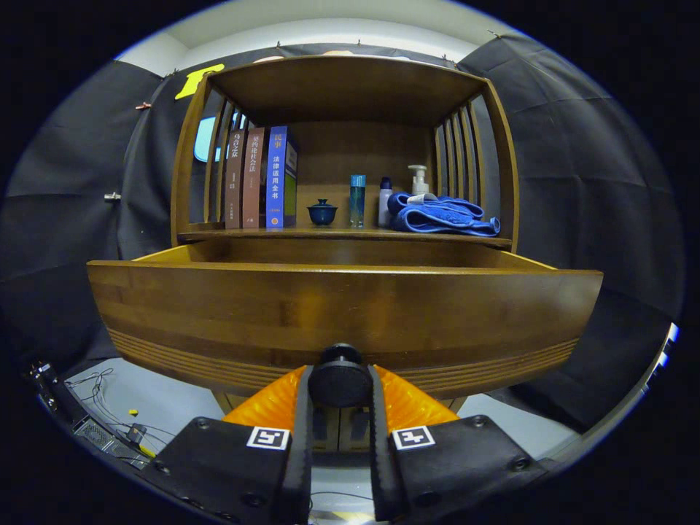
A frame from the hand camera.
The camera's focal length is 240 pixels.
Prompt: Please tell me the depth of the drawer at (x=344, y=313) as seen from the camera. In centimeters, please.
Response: 13.8 cm

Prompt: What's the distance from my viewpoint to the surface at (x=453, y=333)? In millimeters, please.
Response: 143 mm

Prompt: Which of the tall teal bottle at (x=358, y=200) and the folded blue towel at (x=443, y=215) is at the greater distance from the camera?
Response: The tall teal bottle

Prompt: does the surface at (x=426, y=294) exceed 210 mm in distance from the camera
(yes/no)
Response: No

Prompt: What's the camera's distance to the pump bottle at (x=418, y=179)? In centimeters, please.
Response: 53.6 cm

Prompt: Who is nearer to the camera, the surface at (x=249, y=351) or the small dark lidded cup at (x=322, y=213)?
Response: The surface at (x=249, y=351)

